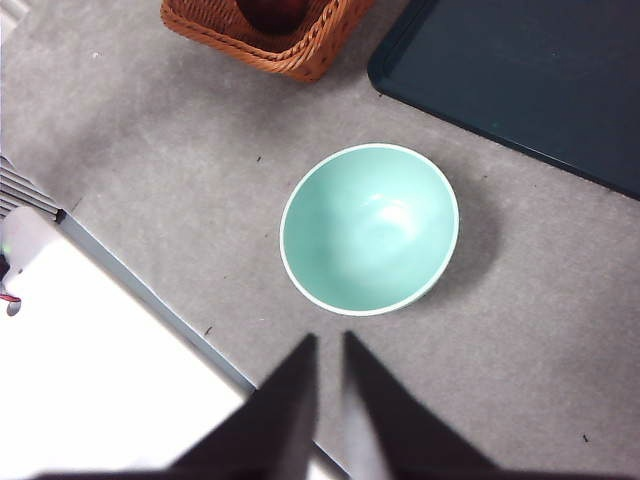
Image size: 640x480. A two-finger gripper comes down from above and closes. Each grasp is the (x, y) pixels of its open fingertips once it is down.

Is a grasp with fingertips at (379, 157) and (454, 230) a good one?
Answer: No

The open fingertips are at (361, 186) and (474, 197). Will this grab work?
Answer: No

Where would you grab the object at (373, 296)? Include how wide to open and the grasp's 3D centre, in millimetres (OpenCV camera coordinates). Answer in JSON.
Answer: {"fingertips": [[294, 295], [361, 247]], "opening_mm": 60, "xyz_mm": [0, 24, 325]}

